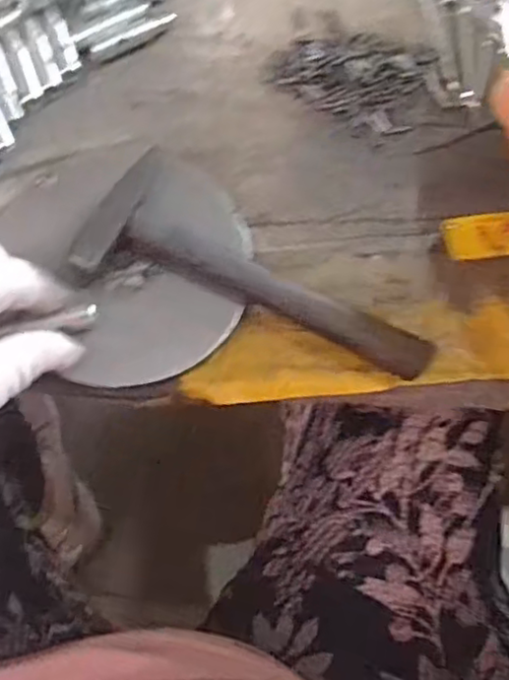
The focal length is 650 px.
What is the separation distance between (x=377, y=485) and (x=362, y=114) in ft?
0.742

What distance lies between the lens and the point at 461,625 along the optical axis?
42.6 cm

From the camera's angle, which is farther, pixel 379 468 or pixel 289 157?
pixel 379 468

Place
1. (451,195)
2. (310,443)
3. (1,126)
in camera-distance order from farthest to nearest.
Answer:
(310,443)
(451,195)
(1,126)

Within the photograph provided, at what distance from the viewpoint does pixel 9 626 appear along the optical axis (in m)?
0.426

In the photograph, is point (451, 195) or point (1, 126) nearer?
point (1, 126)

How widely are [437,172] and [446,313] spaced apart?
82mm

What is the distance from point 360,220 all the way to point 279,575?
0.258 m

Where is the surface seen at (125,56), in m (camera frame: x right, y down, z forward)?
(-0.075, -0.164, 0.364)

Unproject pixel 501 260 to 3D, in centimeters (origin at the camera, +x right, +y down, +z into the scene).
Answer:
(13.0, -4.3, 36.2)

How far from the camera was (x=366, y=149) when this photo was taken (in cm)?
36.7

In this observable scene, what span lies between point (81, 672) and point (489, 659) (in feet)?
0.837

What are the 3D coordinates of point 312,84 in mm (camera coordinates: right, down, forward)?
(32, -145, 371)

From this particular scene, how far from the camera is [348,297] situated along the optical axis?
33.7 centimetres

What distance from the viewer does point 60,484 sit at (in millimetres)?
739

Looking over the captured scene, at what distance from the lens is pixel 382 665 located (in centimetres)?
42.3

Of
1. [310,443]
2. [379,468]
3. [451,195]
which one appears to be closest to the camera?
[451,195]

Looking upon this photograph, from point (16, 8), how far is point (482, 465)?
1.296 ft

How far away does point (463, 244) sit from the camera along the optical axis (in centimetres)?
36.0

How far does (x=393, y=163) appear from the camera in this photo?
1.199 feet

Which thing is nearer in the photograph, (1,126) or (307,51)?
(1,126)

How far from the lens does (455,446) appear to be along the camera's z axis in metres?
0.422

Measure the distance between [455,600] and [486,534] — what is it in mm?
50
